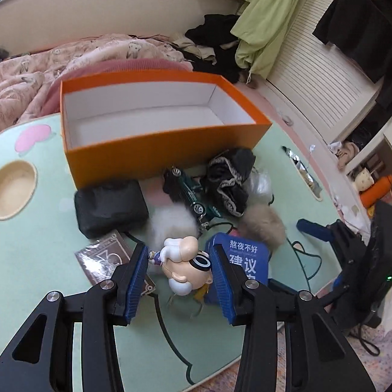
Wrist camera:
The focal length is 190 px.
distance from camera to the orange box seen at column 160, row 141: 14.4 centimeters
distance from camera to the brown card pack seen at column 106, row 256: 11.9 centimeters
distance from camera to the small cartoon figure keychain seen at column 185, row 268: 12.2 centimeters
distance from camera to pixel column 230, row 135: 19.1 centimeters
